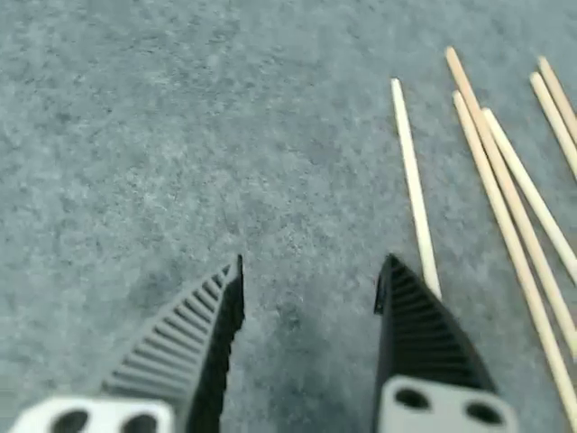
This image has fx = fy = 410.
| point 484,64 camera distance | 22.9 cm |
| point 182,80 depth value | 19.3 cm |
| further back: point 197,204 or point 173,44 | point 173,44 |
